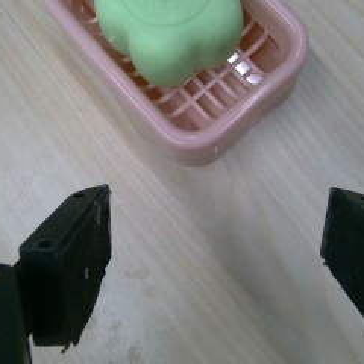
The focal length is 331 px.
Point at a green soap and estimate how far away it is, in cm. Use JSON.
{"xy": [167, 35], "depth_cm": 13.3}
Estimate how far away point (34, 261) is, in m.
0.065
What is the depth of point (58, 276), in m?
0.065
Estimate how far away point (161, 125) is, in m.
0.147
